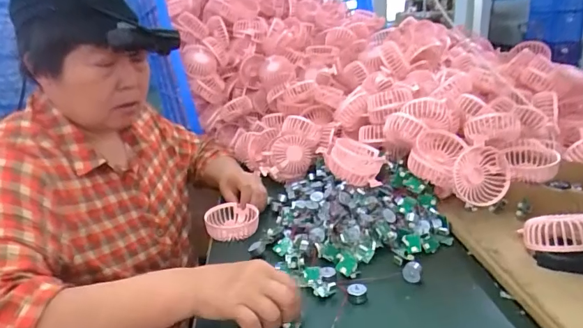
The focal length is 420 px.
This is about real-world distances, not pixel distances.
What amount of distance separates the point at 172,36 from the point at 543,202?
1.926 ft

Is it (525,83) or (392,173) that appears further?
(525,83)

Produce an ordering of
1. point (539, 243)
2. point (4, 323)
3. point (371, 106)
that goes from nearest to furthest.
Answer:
point (4, 323), point (539, 243), point (371, 106)

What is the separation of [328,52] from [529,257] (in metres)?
0.746

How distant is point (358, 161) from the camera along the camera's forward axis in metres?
0.692

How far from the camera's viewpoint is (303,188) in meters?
0.808

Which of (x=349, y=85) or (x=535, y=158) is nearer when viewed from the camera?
(x=535, y=158)

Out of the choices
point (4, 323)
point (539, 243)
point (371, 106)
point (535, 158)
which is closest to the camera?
point (4, 323)

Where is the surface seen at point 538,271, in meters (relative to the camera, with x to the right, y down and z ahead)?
(0.295, 0.129, 0.500)

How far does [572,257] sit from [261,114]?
798 millimetres

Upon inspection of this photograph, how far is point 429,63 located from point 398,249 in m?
0.520

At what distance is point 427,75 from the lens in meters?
0.911

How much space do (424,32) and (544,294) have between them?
724 mm

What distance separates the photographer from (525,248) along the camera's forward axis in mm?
527

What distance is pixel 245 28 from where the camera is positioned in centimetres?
114.3

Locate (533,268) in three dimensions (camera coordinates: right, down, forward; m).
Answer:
(0.291, 0.126, 0.504)

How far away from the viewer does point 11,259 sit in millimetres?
492

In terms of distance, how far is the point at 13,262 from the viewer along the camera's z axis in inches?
19.23

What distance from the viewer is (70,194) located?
24.57 inches

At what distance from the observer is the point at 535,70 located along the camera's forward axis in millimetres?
811

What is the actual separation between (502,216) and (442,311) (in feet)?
0.731

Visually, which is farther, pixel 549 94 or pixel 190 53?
pixel 190 53

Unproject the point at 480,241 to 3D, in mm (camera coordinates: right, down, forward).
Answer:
(258, 105, 571)
